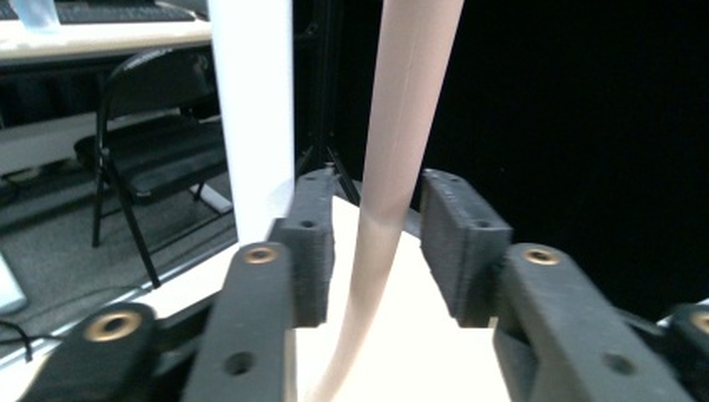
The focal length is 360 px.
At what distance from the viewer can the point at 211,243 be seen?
144.2 centimetres

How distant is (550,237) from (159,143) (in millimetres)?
1287

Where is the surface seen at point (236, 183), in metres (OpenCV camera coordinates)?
(-0.034, -0.005, 0.106)

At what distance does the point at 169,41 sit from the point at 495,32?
93.3 centimetres

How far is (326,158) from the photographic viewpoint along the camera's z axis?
1533 mm

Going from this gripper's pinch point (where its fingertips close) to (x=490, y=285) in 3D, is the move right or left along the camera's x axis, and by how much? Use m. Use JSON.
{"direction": "right", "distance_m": 0.021}

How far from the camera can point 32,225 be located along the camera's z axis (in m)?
1.40

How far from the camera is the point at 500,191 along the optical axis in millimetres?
1205

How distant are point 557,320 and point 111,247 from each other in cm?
160.5

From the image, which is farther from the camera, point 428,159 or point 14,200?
point 14,200

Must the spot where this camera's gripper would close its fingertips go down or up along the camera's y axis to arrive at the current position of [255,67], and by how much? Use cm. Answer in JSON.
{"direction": "up", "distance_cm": 3.4}

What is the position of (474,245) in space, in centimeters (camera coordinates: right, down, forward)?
(2.6, 1.0, 7.9)

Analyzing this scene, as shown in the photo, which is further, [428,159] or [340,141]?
[340,141]

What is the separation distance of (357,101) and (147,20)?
75.5cm

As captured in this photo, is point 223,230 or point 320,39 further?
point 223,230

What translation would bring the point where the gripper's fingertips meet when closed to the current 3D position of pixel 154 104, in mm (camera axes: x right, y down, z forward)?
(-533, -255, 834)

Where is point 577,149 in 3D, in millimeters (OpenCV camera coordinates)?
(626, -144, 1011)

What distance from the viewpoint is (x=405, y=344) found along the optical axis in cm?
41.5

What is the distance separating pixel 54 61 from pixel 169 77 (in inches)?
8.84

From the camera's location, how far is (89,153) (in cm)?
107.8

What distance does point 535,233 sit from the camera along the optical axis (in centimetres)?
118.8

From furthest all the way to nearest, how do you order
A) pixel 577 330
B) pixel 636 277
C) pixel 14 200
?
pixel 14 200
pixel 636 277
pixel 577 330

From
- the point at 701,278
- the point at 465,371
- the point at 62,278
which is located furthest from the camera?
the point at 62,278

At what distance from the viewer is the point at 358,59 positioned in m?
1.34

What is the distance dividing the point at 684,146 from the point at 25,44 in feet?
5.14

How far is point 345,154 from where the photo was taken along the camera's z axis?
5.208 ft

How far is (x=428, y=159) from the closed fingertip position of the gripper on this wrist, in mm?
1262
